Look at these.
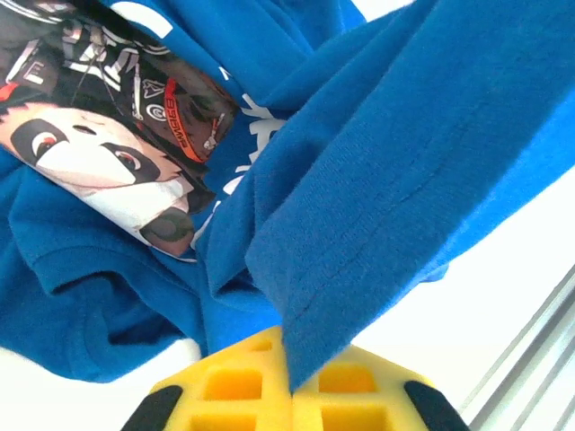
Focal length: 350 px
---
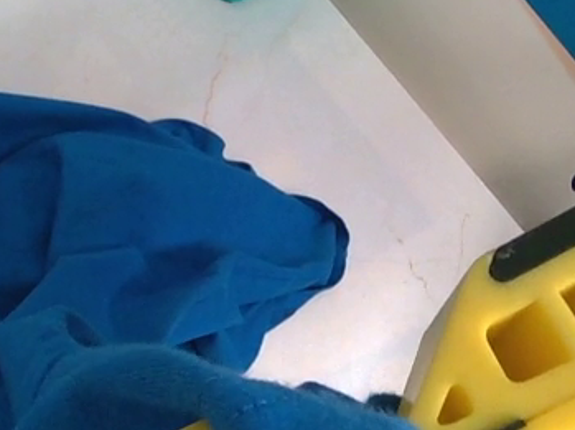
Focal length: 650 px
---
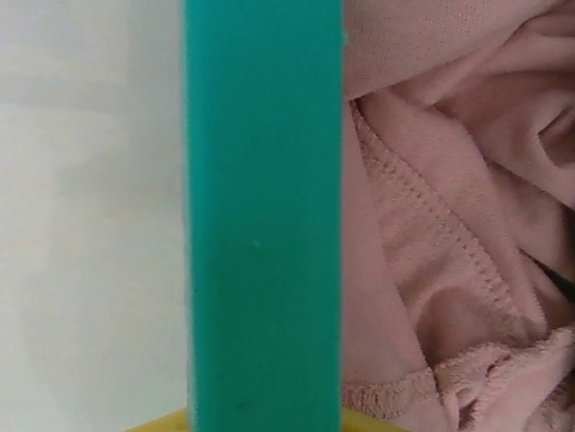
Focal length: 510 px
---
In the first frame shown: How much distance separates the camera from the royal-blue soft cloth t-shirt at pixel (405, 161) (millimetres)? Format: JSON {"estimate_mm": 62}
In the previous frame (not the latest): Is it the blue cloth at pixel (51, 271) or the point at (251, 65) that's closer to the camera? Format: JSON {"estimate": "blue cloth at pixel (51, 271)"}
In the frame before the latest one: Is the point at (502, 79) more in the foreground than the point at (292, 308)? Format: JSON {"estimate": false}
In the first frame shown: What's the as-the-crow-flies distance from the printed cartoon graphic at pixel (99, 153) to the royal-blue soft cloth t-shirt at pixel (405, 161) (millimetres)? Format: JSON {"estimate_mm": 130}
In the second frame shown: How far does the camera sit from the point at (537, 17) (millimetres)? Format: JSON {"estimate_mm": 657}
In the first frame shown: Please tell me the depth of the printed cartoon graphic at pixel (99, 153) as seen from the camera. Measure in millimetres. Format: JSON {"estimate_mm": 146}
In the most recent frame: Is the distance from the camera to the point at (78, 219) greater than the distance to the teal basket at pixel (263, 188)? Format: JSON {"estimate": true}
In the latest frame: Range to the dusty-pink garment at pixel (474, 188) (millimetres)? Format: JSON {"estimate_mm": 135}
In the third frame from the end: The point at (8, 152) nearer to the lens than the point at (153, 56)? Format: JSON {"estimate": true}
